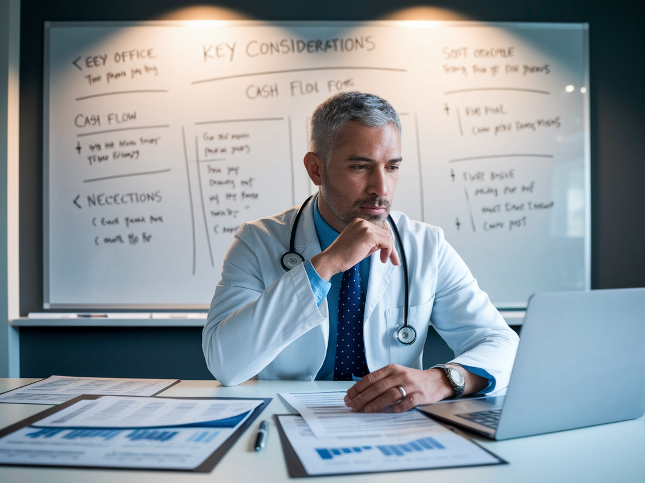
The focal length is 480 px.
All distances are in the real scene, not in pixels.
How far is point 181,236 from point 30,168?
0.90m

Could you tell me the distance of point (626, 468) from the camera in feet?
2.17

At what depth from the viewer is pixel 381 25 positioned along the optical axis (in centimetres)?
258

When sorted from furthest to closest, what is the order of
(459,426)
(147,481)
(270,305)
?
(270,305) → (459,426) → (147,481)

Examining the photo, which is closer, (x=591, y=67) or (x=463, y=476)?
(x=463, y=476)

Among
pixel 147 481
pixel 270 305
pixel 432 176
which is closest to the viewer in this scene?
pixel 147 481

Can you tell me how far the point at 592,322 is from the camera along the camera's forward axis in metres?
0.73

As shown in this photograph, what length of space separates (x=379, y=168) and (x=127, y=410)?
3.01ft

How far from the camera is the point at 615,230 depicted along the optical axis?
2.63 metres

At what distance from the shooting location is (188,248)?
258 cm

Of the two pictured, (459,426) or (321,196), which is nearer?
(459,426)

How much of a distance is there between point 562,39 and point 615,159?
0.73 m

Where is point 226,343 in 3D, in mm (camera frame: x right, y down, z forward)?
(-240, 254, 1195)

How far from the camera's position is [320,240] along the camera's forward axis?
1537 mm

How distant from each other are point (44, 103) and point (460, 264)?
2347mm

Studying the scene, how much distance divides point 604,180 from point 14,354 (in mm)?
3345

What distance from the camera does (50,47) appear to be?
259 centimetres

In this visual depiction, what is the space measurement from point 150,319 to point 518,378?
2.18 meters

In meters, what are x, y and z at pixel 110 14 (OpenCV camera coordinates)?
(-1.15, -1.23, 2.61)

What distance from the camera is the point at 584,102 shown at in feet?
8.50

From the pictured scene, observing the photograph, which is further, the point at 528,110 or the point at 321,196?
the point at 528,110

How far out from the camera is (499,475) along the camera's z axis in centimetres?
63

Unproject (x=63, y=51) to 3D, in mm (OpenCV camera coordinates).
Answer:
(-1396, -1027, 2589)
